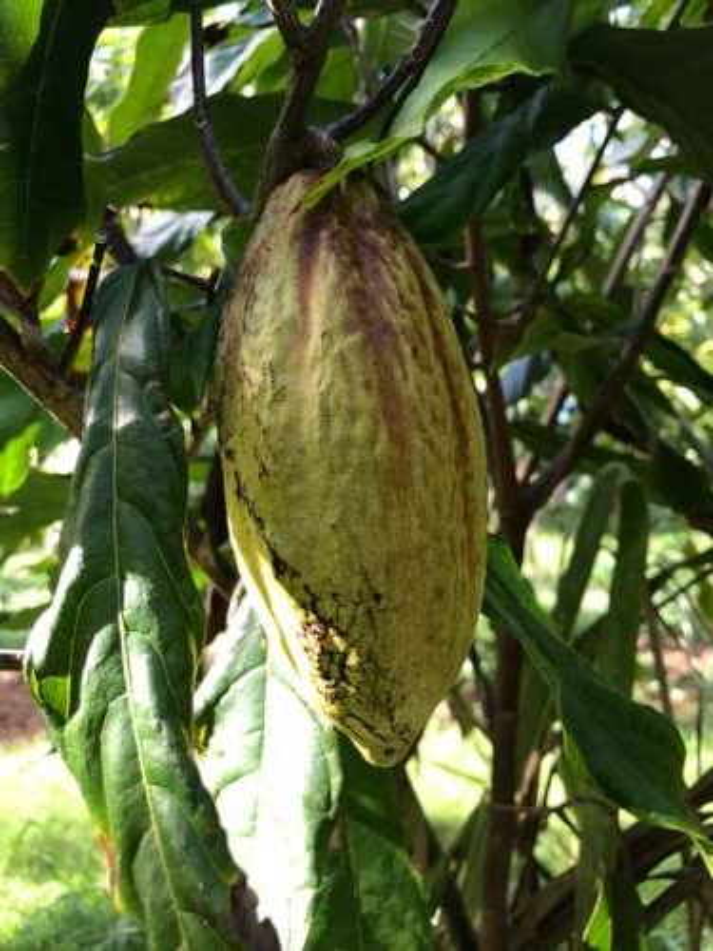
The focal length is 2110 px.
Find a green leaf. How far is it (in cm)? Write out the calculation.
Location: (626, 590)
Edges: (615, 685), (635, 480)
Size in the image = √((635 − 615)² + (685 − 480)²) = 206 px
Real size ≈ 9.9 cm
Depth = focal length × real size / size in the image = 2110 × 9.9 / 206 = 101.4 cm
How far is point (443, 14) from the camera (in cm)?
70.0
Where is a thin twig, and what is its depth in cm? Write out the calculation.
Location: (575, 206)
Edges: (527, 309), (620, 109)
Size in the image = √((620 − 527)² + (309 − 109)²) = 221 px
Real size ≈ 9.9 cm
Depth = focal length × real size / size in the image = 2110 × 9.9 / 221 = 94.5 cm
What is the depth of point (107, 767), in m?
0.658
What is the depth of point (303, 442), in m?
0.626
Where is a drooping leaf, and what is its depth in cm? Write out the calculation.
Location: (132, 634)
Edges: (115, 274), (154, 942)
Size in the image = √((154 − 115)² + (942 − 274)²) = 669 px
Real size ≈ 21.2 cm
Depth = focal length × real size / size in the image = 2110 × 21.2 / 669 = 66.9 cm
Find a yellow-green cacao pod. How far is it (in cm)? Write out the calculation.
Location: (350, 463)
Edges: (316, 177), (390, 759)
Size in the image = √((390 − 316)² + (759 − 177)²) = 587 px
Real size ≈ 17.6 cm
Depth = focal length × real size / size in the image = 2110 × 17.6 / 587 = 63.3 cm
